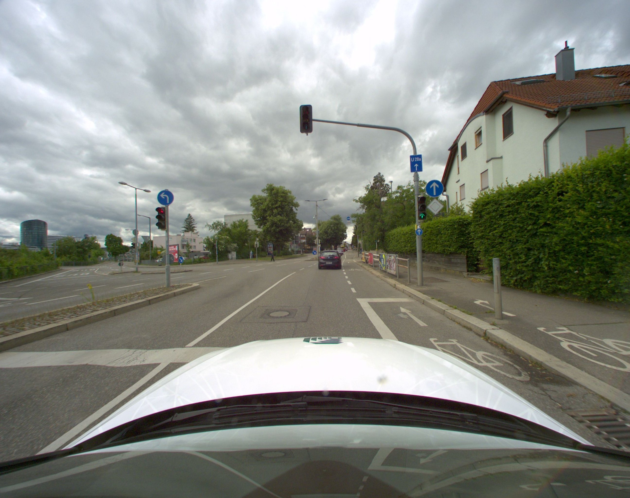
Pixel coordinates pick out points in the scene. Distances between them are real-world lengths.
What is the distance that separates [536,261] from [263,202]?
150 ft

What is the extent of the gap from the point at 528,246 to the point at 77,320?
10732mm

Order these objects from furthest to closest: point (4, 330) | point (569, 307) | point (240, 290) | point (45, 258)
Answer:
point (45, 258)
point (240, 290)
point (569, 307)
point (4, 330)

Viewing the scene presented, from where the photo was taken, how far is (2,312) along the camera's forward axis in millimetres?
7019

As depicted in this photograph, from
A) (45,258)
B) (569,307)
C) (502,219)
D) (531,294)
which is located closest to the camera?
(569,307)

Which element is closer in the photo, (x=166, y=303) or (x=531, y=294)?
(x=531, y=294)

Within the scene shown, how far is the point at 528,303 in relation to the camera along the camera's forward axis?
5.39 metres

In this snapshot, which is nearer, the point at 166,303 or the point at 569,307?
the point at 569,307

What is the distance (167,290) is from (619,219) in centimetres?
1169

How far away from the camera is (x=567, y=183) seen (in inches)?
200

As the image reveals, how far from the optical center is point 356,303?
21.5ft

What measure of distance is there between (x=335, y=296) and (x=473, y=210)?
5619 mm

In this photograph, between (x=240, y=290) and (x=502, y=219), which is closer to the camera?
(x=502, y=219)

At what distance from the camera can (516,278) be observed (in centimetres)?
688

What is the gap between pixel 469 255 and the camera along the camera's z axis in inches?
393

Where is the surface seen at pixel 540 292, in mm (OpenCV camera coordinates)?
(5942, 1185, 6338)

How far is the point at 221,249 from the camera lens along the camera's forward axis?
122 feet

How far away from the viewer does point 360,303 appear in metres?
6.56

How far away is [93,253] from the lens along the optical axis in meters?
78.2

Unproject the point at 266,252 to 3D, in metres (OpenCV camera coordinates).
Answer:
(-13.51, 1.14, 60.06)

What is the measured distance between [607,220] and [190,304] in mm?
9863

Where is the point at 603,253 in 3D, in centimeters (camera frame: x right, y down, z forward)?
(554, 12, 460)

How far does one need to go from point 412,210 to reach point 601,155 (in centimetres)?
1505
